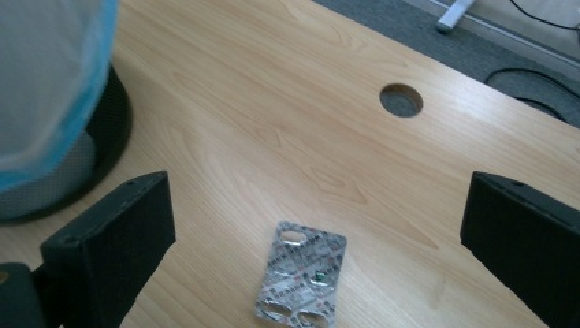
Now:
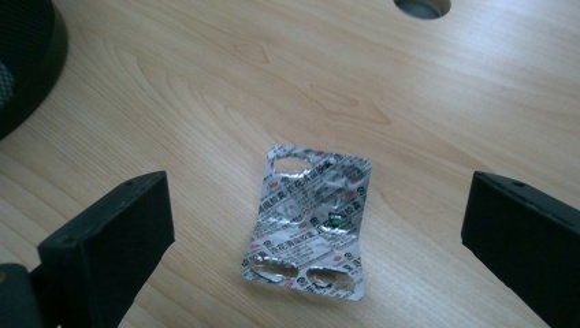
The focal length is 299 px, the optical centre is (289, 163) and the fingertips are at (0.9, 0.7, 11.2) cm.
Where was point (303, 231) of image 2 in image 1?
[297, 282]
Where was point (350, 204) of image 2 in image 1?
[331, 266]
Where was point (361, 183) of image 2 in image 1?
[339, 252]
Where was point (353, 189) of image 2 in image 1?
[333, 256]
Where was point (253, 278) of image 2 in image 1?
[262, 316]
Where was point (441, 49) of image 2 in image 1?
[411, 144]
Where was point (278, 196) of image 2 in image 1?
[281, 256]
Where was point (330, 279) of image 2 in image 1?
[312, 319]
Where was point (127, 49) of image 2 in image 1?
[176, 128]
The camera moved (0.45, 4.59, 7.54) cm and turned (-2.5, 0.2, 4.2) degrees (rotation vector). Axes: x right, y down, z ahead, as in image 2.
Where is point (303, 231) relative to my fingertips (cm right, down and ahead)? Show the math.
Match in image 1: (297, 282)
Lens distortion: small
Without the rotation = (297, 282) rotated by (2.5, -0.2, -4.2) degrees = (304, 266)
Disparity in y = 266 − 231 = 35 px
Pixels from centre = 266 − 163 = 103 px
Depth = (focal length × move down − pixels from centre × move ahead) / disparity = (299 × 4.59 − 103 × 7.54) / 35 = (1372.41 − 776.62) / 35 = 595.79 / 35 = 17.0 cm
Right of the camera = (x − centre x) × depth / focal length = (303 − 289) × 17.0 / 299 = 0.8 cm
Down from the camera = (y − centre y) × depth / focal length = (231 − 163) × 17.0 / 299 = 3.9 cm
From the fingertips = (right, down, depth) − fingertips = (0.8, 3.9, 17.0) − (0.9, 0.7, 11.2) = (-0.1, 3.2, 5.8) cm
Between the fingers? no
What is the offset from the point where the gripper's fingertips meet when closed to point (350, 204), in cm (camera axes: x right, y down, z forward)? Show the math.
Match in image 1: (331, 266)
Lens distortion: small
Without the rotation = (331, 266) rotated by (2.5, -0.2, -4.2) degrees = (336, 248)
Disparity in y = 248 − 204 = 44 px
Pixels from centre = 248 − 163 = 85 px
Depth = (focal length × move down − pixels from centre × move ahead) / disparity = (299 × 4.59 − 85 × 7.54) / 44 = (1372.41 − 640.9) / 44 = 731.51 / 44 = 16.6 cm
Right of the camera = (x − centre x) × depth / focal length = (350 − 289) × 16.6 / 299 = 3.4 cm
Down from the camera = (y − centre y) × depth / focal length = (204 − 163) × 16.6 / 299 = 2.3 cm
From the fingertips = (right, down, depth) − fingertips = (3.4, 2.3, 16.6) − (0.9, 0.7, 11.2) = (2.5, 1.6, 5.4) cm
Between the fingers? no
